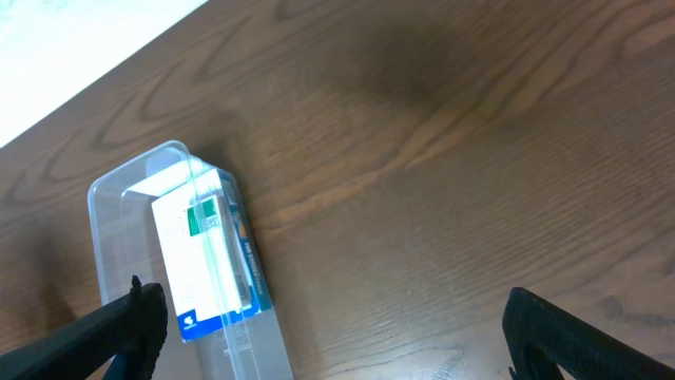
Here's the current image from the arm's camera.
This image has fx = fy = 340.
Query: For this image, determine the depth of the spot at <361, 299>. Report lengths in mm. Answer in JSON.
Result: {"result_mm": 354}
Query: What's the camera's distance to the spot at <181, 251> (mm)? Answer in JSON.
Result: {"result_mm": 386}
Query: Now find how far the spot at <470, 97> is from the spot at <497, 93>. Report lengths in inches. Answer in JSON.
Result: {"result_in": 1.0}
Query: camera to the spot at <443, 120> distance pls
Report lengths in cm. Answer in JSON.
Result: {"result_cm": 35.4}
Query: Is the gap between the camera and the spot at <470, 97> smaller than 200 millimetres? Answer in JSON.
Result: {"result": false}
